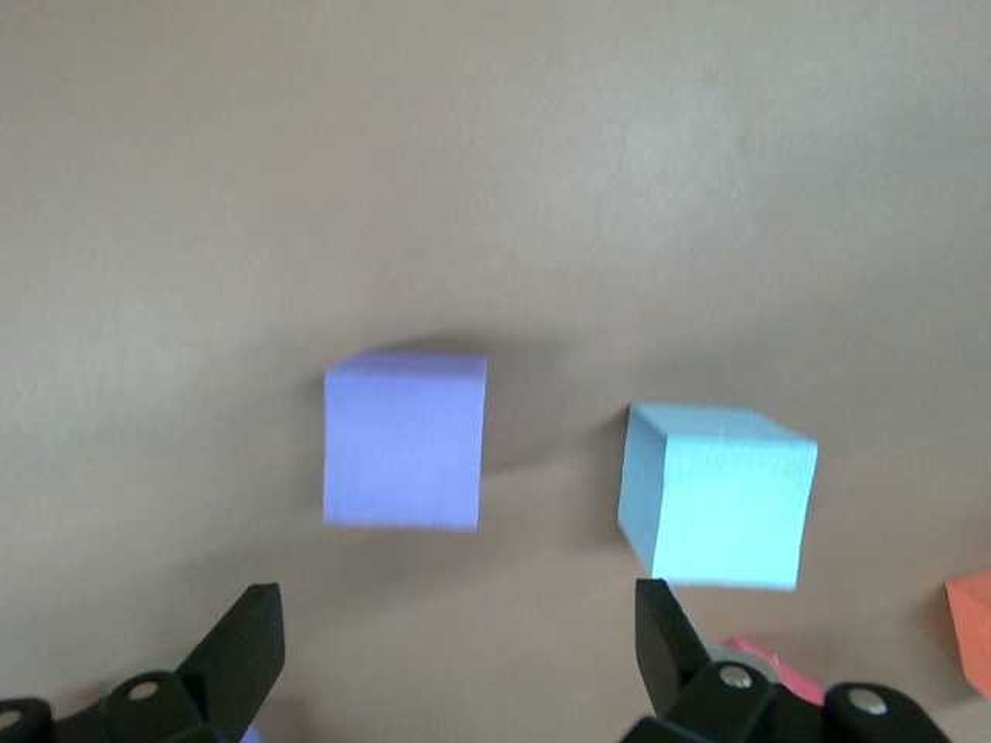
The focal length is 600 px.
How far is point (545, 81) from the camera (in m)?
0.262
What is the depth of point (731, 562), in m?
0.238
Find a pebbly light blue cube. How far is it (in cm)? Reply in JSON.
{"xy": [717, 479], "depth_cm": 23.2}
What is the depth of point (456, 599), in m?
0.302
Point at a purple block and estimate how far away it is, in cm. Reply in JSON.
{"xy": [404, 409], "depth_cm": 22.7}
